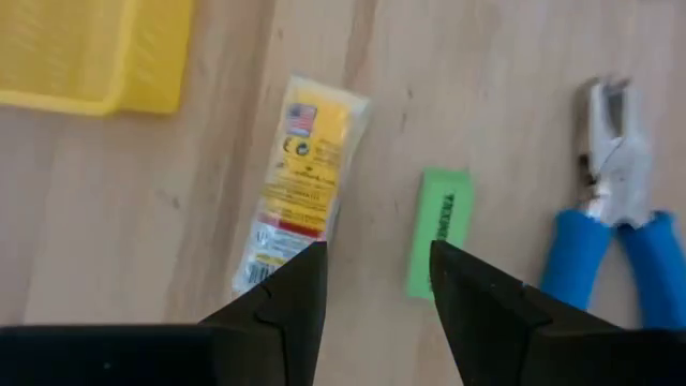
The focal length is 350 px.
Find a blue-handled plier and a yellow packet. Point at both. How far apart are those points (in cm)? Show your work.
Blue-handled plier: at (616, 225), depth: about 15.4 cm
Yellow packet: at (300, 176), depth: about 14.2 cm
Difference across the image: about 14.2 cm
Depth difference = 15.4 - 14.2 = 1.2 cm
Distance = sqrt(difference across the image^2 + depth difference^2) = sqrt(14.2^2 + 1.2^2) = 14.3 cm
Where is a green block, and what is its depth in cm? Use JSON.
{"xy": [440, 231], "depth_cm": 15.7}
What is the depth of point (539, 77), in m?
0.160
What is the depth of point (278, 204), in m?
0.142
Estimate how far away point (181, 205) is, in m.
0.164
